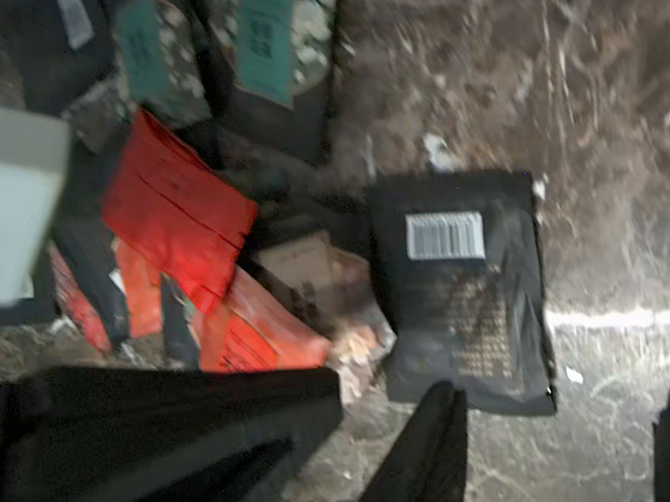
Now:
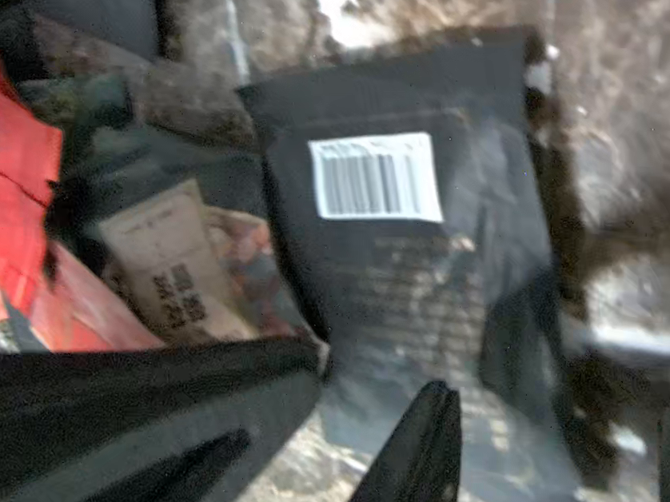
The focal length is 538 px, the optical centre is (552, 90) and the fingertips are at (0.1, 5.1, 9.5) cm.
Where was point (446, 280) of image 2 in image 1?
[484, 288]
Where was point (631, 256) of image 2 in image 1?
[578, 277]
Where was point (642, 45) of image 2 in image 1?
[586, 178]
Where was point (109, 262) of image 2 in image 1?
[263, 276]
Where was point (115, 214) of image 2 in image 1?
[270, 248]
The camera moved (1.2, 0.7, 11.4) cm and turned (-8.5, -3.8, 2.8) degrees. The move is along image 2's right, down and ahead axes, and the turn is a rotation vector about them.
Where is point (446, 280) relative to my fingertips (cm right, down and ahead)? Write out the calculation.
Match in image 1: (484, 288)
Lens distortion: small
With the camera's turn undone = (484, 288) rotated by (8.5, 3.8, -2.8) degrees = (530, 203)
Shift in x = 530 − 446 = 84 px
Pixels from centre = 530 − 552 = -22 px
Depth = (focal length × move right − pixels from centre × move ahead) / shift = (538 × 1.2 − (-22) × 11.4) / 84 = (645.6 − (-250.8)) / 84 = 896.4 / 84 = 10.7 cm
Right of the camera ≈ -2.1 cm
Down from the camera ≈ 3.5 cm
From the fingertips = (right, down, depth) − fingertips = (-2.1, 3.5, 10.7) − (0.1, 5.1, 9.5) = (-2.2, -1.6, 1.2) cm
Between the fingers? no
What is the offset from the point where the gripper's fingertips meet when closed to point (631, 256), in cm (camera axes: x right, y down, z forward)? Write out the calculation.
Match in image 1: (578, 277)
Lens distortion: small, but non-square pixels can throw off triangulation
Depth by eye ≈ 9.6 cm
Right of the camera ≈ 1.4 cm
Down from the camera ≈ 2.7 cm
From the fingertips = (right, down, depth) − fingertips = (1.4, 2.7, 9.6) − (0.1, 5.1, 9.5) = (1.3, -2.4, 0.1) cm
Between the fingers? no
